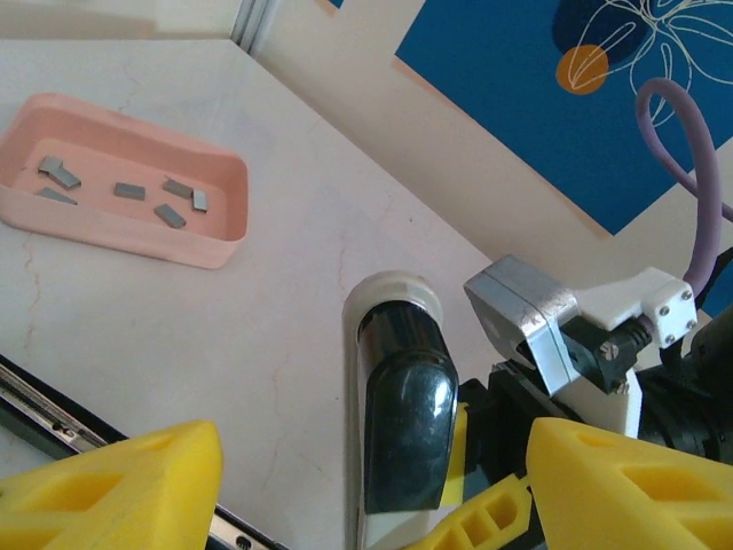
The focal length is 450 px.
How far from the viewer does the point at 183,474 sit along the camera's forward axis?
7.8 cm

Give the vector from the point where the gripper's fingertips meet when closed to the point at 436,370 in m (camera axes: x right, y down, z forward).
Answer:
(0.018, -0.007, 0.035)

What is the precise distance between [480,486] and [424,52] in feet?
2.00

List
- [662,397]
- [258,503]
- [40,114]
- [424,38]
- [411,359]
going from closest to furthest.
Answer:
1. [411,359]
2. [662,397]
3. [258,503]
4. [40,114]
5. [424,38]

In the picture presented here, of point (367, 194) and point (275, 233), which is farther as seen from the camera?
point (367, 194)

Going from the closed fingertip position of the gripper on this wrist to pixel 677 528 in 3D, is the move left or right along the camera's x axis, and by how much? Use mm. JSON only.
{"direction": "right", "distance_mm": 36}

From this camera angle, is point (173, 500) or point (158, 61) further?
point (158, 61)

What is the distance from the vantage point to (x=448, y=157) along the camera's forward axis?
0.70m

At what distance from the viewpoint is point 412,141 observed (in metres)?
0.71

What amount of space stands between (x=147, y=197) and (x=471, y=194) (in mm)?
470

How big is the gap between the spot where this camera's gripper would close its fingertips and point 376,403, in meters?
0.04

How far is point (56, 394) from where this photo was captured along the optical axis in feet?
0.81

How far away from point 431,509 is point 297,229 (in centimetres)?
37.7

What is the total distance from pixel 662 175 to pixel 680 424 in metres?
0.50

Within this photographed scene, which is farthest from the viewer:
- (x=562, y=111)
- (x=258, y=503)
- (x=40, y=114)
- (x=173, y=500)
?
(x=562, y=111)

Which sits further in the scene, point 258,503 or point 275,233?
point 275,233

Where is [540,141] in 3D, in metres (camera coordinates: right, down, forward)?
(0.243, -0.187, 0.631)

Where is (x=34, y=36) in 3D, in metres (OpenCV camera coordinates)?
(-0.365, -0.261, 0.490)

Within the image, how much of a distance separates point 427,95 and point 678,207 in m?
0.38

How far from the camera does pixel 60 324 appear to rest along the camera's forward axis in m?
0.30

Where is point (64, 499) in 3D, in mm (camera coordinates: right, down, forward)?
(-47, 35, 69)

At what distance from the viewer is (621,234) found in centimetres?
63.2

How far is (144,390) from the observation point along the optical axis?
299mm

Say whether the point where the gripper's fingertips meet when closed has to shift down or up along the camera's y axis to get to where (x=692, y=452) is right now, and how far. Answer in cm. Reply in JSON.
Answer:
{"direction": "down", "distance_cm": 4.0}

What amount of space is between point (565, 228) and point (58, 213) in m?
0.62

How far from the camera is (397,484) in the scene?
0.14 m

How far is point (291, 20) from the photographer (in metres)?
0.72
